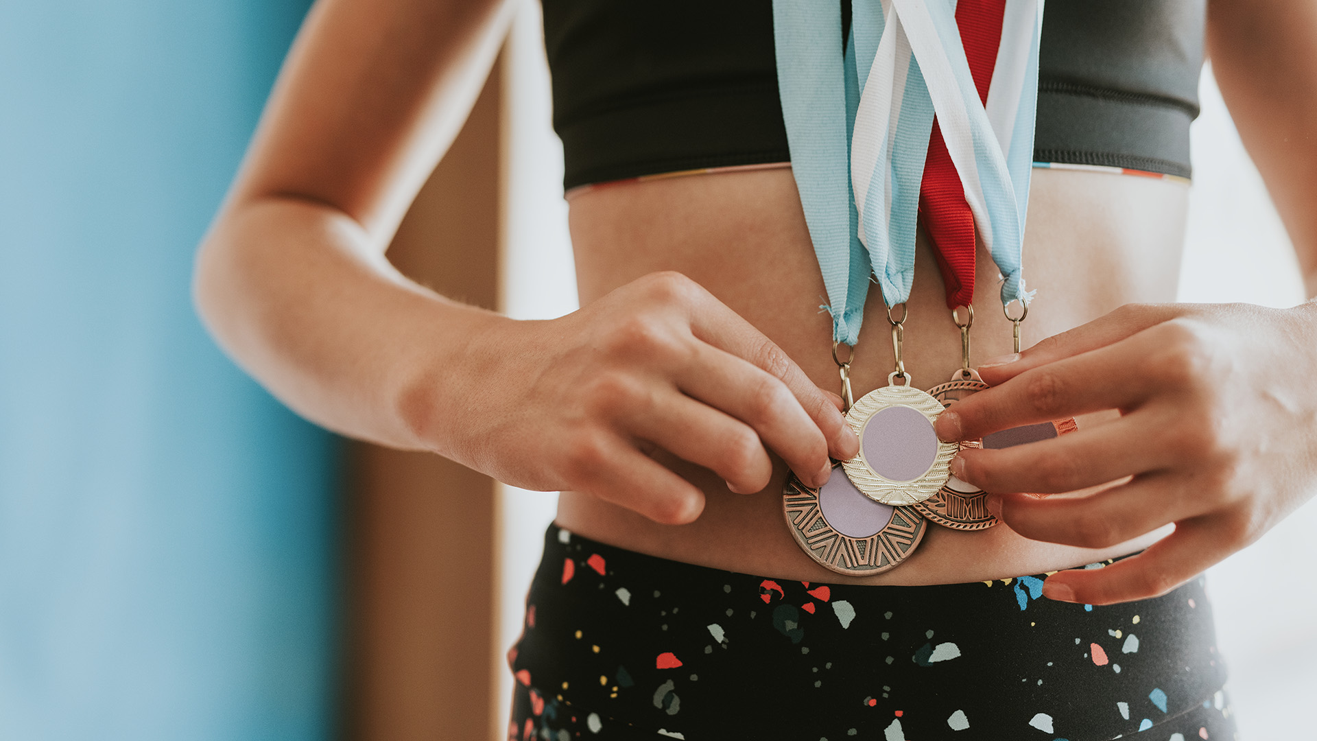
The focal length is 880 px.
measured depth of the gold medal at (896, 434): 0.338 meters
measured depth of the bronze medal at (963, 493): 0.334 meters
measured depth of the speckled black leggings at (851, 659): 0.324 meters
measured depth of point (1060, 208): 0.362 meters
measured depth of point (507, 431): 0.305 meters
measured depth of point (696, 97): 0.364 meters
